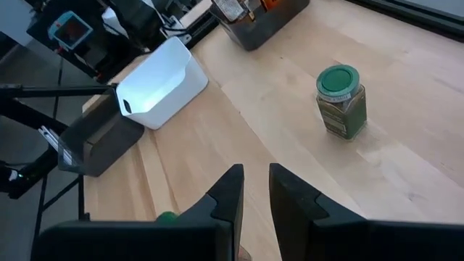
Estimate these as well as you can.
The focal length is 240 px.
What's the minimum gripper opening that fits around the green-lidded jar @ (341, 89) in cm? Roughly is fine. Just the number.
5
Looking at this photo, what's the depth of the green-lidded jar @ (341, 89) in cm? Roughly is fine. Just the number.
25
